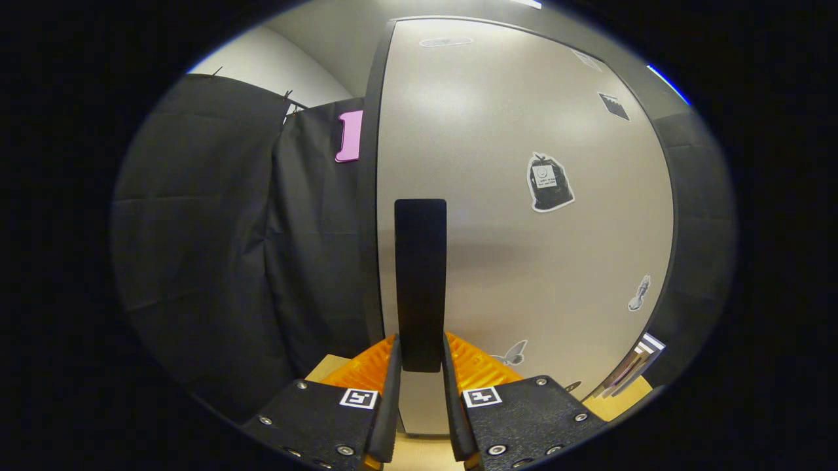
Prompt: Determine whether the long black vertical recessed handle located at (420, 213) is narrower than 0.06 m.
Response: Yes

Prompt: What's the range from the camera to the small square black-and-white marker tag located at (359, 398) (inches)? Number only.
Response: 2.3

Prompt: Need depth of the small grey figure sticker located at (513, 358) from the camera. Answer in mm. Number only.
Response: 165

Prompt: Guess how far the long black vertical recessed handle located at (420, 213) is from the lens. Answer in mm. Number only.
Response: 115

